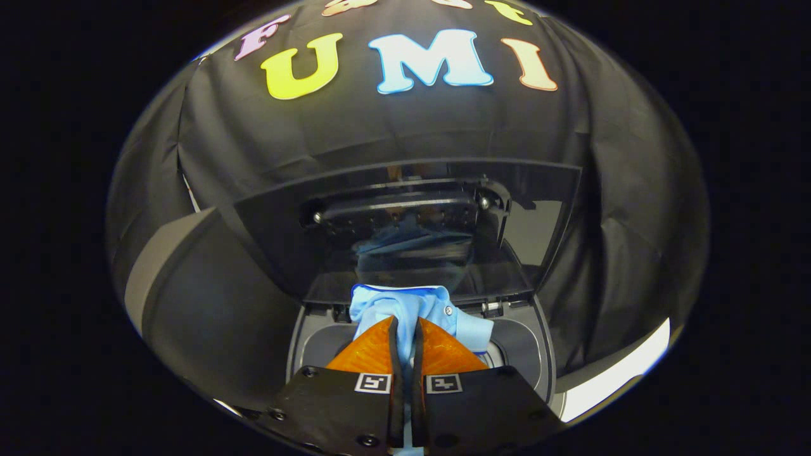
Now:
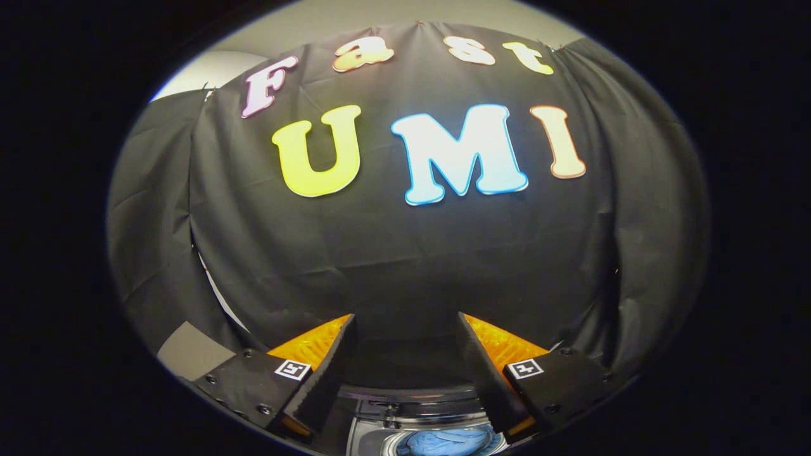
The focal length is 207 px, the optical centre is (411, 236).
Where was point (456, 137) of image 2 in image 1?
[426, 47]
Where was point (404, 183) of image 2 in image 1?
[377, 79]
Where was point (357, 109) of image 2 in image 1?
[340, 35]
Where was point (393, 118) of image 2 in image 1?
[371, 38]
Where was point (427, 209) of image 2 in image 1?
[397, 97]
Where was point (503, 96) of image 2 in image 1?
[475, 27]
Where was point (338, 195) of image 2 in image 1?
[316, 94]
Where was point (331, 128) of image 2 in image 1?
[315, 50]
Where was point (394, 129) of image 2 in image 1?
[371, 45]
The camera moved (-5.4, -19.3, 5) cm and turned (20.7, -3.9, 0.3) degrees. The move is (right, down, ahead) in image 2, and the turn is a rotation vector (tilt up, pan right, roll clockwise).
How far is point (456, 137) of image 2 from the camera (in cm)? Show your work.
Match in image 1: (426, 47)
Lens distortion: too large to triangulate
Depth ≈ 52.9 cm
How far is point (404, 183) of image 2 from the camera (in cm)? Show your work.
Match in image 1: (377, 79)
Lens distortion: too large to triangulate
Depth ≈ 58.2 cm
